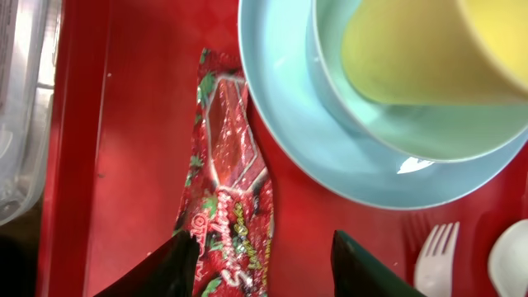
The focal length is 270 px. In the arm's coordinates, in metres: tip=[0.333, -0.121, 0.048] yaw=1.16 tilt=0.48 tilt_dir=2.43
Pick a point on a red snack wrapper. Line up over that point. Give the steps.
Red snack wrapper: at (226, 207)
Where the gripper would land: (247, 209)
Gap right in the image ≈ -0.012 m
Gap up in the image ≈ 0.001 m
Image right, in the arm's axes = (cos(yaw), sin(yaw)) = (cos(1.16), sin(1.16)) = (0.399, 0.917)
Image up, in the arm's axes = (-sin(yaw), cos(yaw)) = (-0.917, 0.399)
Move = gap right × image right + gap up × image up = -0.012 × (0.399, 0.917) + 0.001 × (-0.917, 0.399) = (-0.006, -0.011) m
Target = tip + move = (0.333, -0.121) + (-0.006, -0.011) = (0.327, -0.132) m
Distance to move = √((-0.006)² + (-0.011)²) = 0.013 m
Lined up to begin with (within 0.02 m)? 0.013 < 0.02, so yes
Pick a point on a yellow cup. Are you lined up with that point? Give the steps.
Yellow cup: at (435, 52)
Where the gripper would land: (247, 209)
Gap right in the image ≈ 0.048 m
Gap up in the image ≈ 0.063 m
Image right, in the arm's axes = (cos(yaw), sin(yaw)) = (cos(1.16), sin(1.16)) = (0.399, 0.917)
Image up, in the arm's axes = (-sin(yaw), cos(yaw)) = (-0.917, 0.399)
Move = gap right × image right + gap up × image up = 0.048 × (0.399, 0.917) + 0.063 × (-0.917, 0.399) = (-0.039, 0.069) m
Target = tip + move = (0.333, -0.121) + (-0.039, 0.069) = (0.294, -0.052) m
Distance to move = √((-0.039)² + 0.069²) = 0.079 m
Lined up (within 0.02 m)? 0.079 ≥ 0.02, so no
